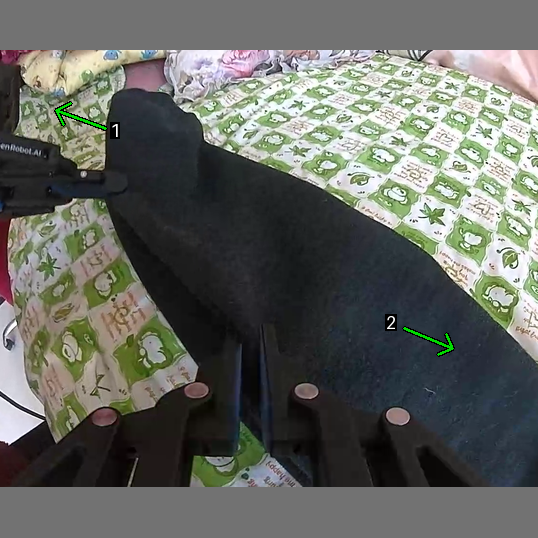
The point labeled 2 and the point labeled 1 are 68 cm apart.
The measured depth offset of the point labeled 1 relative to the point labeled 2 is 28 cm.
